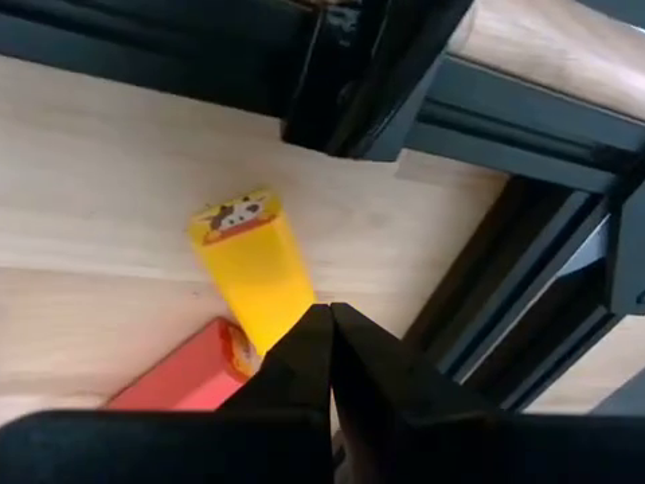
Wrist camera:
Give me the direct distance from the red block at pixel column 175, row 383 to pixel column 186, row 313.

About 2.3 cm

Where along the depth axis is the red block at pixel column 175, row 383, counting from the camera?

About 13.3 cm

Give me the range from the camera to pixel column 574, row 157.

About 11.1 cm

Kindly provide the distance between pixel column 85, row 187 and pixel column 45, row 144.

About 1.3 cm

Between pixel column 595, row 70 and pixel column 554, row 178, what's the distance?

About 2.8 cm

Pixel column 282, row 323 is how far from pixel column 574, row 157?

About 8.6 cm

